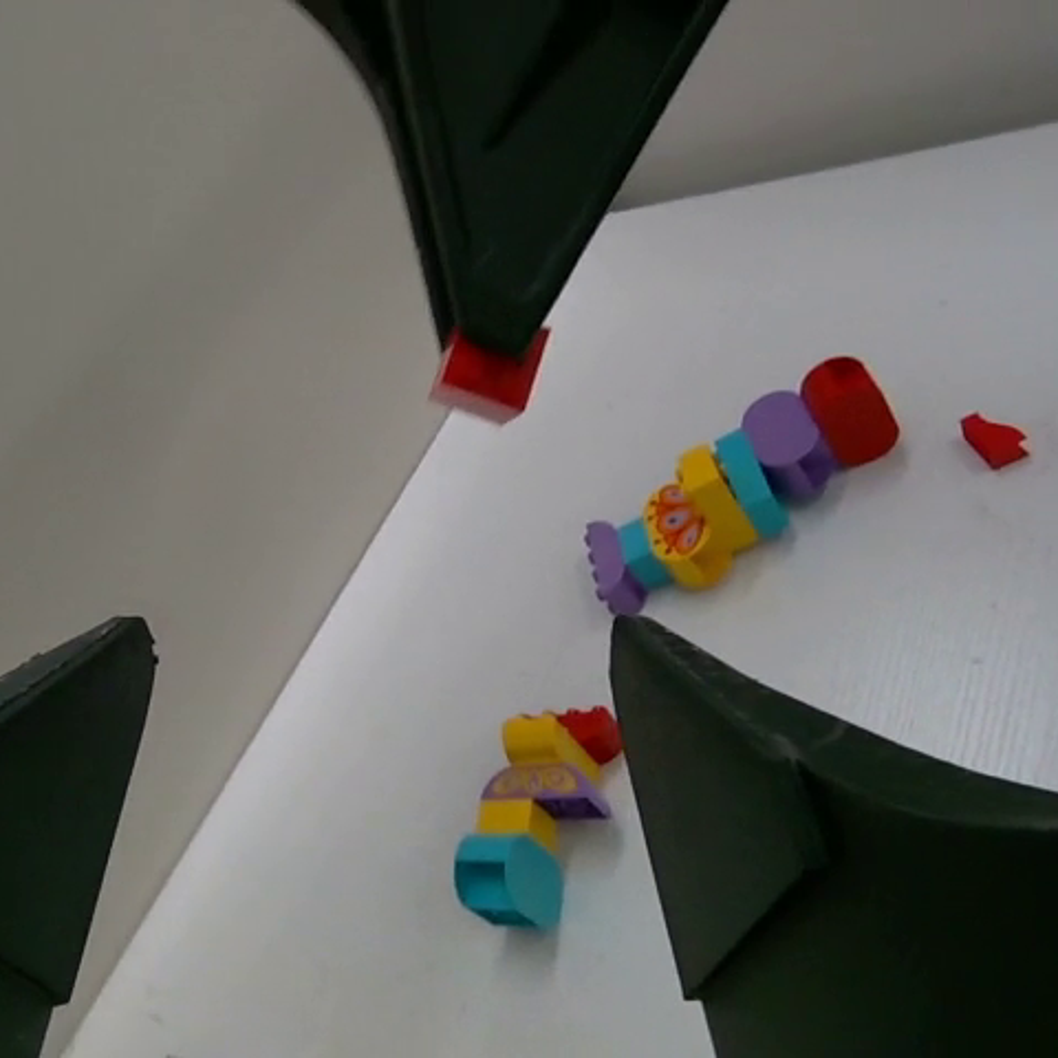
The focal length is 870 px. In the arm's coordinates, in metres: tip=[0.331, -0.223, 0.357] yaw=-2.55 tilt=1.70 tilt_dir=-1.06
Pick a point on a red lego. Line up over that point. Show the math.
Red lego: at (481, 384)
Where the gripper would land: below the picture
Error right in the picture ≈ 0.033 m
Error up in the picture ≈ 0.030 m
Picture right, in the arm's axes = (cos(yaw), sin(yaw)) = (cos(-2.55), sin(-2.55)) = (-0.830, -0.558)
Picture up, in the arm's axes = (-sin(yaw), cos(yaw)) = (0.558, -0.830)
Move = error right * picture right + error up * picture up = 0.033 * (-0.830, -0.558) + 0.030 * (0.558, -0.830) = (-0.011, -0.043) m
New position = tip + move = (0.331, -0.223) + (-0.011, -0.043) = (0.320, -0.266) m
Distance to move = sqrt((-0.011)^2 + (-0.043)^2) = 0.044 m
Already lined up (within 0.02 m)? 0.044 >= 0.02, so no
